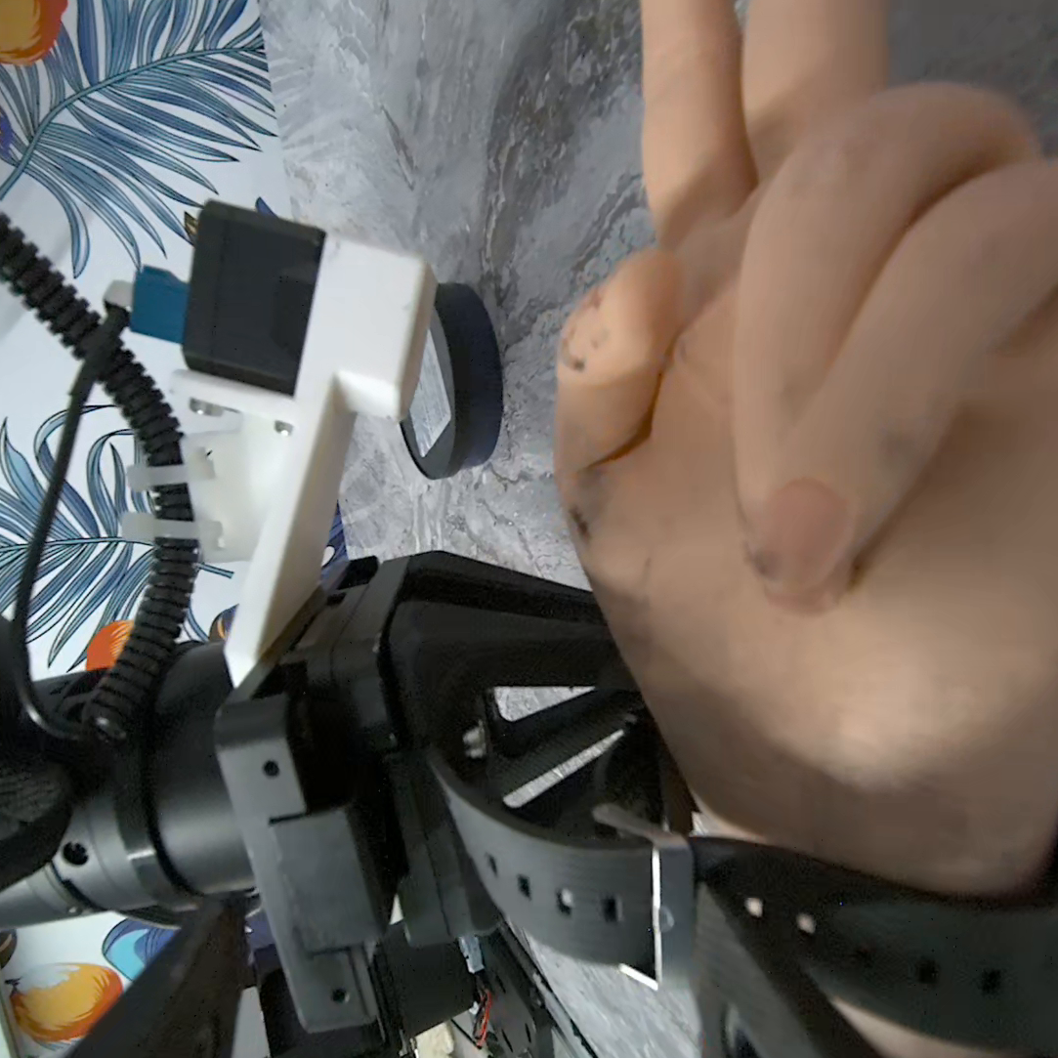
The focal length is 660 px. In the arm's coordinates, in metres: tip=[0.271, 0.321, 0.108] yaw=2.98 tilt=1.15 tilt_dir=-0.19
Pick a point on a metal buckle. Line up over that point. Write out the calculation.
Metal buckle: pixel (663, 896)
Where the gripper would land: (576, 889)
Offset right in the image ≈ 0.008 m
Offset up in the image ≈ 0.002 m
Image right, in the arm's axes = (cos(yaw), sin(yaw)) = (cos(2.98), sin(2.98)) = (-0.987, 0.161)
Image up, in the arm's axes = (-sin(yaw), cos(yaw)) = (-0.161, -0.987)
Move = offset right · image right + offset up · image up = 0.008 · (-0.987, 0.161) + 0.002 · (-0.161, -0.987) = (-0.008, -0.001) m
Goal = tip + move = (0.271, 0.321) + (-0.008, -0.001) = (0.263, 0.320) m
Distance to move = √((-0.008)² + (-0.001)²) = 0.008 m
Lined up already (within 0.02 m)? 0.008 < 0.02, so yes
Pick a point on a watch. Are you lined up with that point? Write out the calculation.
Watch: pixel (986, 957)
Where the gripper would land: (576, 889)
Offset right in the image ≈ 0.036 m
Offset up in the image ≈ 0.011 m, after correcting for the viewing angle (in raw pixels, the point is below the landing spot)
Image right, in the arm's axes = (cos(yaw), sin(yaw)) = (cos(2.98), sin(2.98)) = (-0.987, 0.161)
Image up, in the arm's axes = (-sin(yaw), cos(yaw)) = (-0.161, -0.987)
Move = offset right · image right + offset up · image up = 0.036 · (-0.987, 0.161) + 0.011 · (-0.161, -0.987) = (-0.037, -0.005) m
Goal = tip + move = (0.271, 0.321) + (-0.037, -0.005) = (0.234, 0.316) m
Distance to move = √((-0.037)² + (-0.005)²) = 0.037 m
Lined up (within 0.02 m)? 0.037 ≥ 0.02, so no
